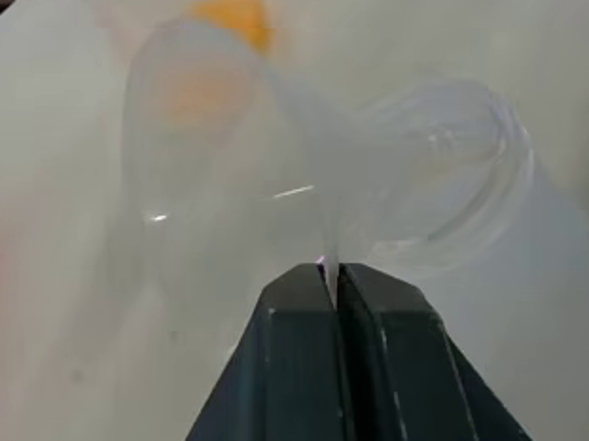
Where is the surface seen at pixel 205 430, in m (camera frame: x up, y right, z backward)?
(-0.019, -0.008, -0.067)

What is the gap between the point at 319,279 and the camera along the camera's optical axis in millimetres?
85

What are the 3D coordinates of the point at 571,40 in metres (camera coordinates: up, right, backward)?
(0.075, 0.115, -0.316)

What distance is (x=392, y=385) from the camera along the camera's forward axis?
0.216 feet

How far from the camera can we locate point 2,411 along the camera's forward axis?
41.8 cm

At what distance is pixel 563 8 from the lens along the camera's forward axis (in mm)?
328

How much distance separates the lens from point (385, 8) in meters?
0.398

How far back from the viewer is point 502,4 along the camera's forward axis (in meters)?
0.350

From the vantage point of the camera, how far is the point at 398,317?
74mm

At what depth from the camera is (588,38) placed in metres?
0.312

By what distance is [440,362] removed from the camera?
0.069 meters

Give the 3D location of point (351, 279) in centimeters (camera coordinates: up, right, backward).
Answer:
(-0.7, 0.7, -8.7)
